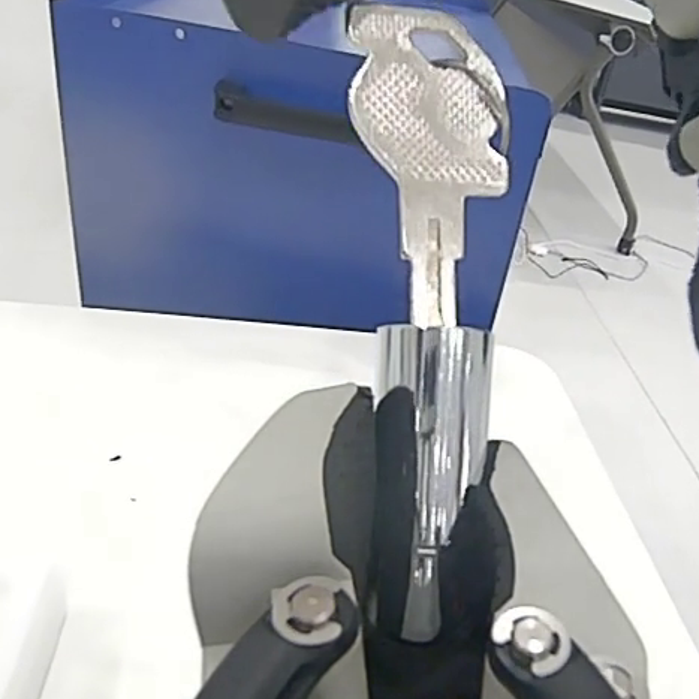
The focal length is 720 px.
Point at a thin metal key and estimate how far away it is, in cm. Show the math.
Location: (430, 117)
Edge pixels: (384, 170), (508, 134)
Size in the image = √((508 − 384)² + (170 − 134)²) = 129 px
Physical size ≈ 2.4 cm
Depth = focal length × physical size ÷ size in the image = 720 × 2.4 ÷ 129 = 13.4 cm
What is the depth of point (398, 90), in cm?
12.7
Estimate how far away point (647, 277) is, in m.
2.51
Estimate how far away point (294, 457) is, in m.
0.10
